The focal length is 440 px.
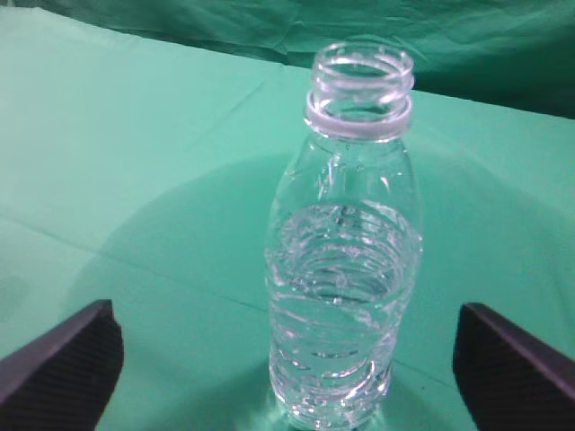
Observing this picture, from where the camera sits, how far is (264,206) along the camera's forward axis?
0.349m

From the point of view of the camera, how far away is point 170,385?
238mm

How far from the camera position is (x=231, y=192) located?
1.190 ft

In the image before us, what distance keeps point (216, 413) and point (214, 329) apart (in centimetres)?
4.9

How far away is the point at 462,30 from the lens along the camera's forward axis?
1.581 ft

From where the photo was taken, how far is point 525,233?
1.060ft

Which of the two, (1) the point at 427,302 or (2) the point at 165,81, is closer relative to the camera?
(1) the point at 427,302

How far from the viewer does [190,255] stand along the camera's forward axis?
0.310 metres

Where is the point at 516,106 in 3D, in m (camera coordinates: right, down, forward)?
(0.256, -0.106, 0.502)

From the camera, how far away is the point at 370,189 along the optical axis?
0.367 metres

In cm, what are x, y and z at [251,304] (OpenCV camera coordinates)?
(-2.4, 6.6, 27.8)

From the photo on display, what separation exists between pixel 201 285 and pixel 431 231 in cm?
17.1

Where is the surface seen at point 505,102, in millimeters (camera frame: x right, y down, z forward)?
(245, -110, 503)

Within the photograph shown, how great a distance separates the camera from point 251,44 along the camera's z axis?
1.979ft

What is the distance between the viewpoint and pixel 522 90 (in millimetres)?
489

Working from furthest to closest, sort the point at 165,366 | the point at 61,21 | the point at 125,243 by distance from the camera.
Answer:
the point at 61,21
the point at 125,243
the point at 165,366

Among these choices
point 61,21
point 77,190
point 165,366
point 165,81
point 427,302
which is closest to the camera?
point 165,366

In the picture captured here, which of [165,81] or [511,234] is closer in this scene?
[511,234]

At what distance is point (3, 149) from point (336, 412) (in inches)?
14.96

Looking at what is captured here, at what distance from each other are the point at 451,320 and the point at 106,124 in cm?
36.3

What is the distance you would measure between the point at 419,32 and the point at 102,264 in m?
0.413

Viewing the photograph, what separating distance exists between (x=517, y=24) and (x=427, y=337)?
35.8cm

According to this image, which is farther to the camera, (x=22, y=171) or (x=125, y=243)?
(x=22, y=171)
